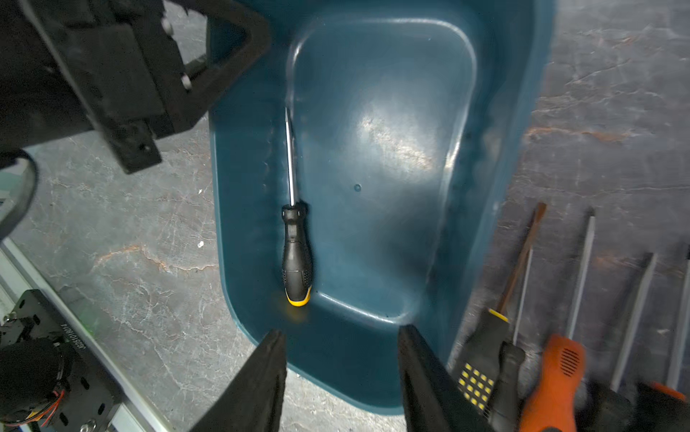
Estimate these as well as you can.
**Question:** Estimate the distance between the camera and the point at 499,326.
**Answer:** about 186 millimetres

**Question:** The point at 169,385: more than 630 millimetres from the lens or not? Answer yes or no.
**Answer:** no

**Question:** Can you tell me which is farther away, the point at 204,103 or the point at 67,354?
**Answer:** the point at 67,354

**Question:** closer to camera: the point at 238,134 or the point at 148,67?
**Answer:** the point at 148,67

**Question:** Give me the range from the camera to the point at 392,235.
**Answer:** about 189 millimetres

